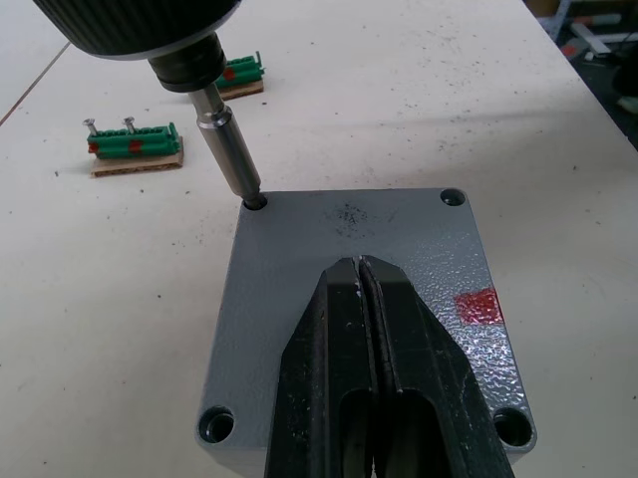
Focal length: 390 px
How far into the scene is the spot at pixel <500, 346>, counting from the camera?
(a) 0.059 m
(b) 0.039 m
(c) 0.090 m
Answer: (c) 0.090 m
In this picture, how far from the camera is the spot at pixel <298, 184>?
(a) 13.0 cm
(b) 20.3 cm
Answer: (b) 20.3 cm
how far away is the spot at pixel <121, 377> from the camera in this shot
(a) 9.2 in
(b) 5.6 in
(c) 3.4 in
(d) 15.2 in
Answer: (b) 5.6 in
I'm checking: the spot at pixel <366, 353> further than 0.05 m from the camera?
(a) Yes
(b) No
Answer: (a) Yes
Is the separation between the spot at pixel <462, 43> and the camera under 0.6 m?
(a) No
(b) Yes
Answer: (b) Yes
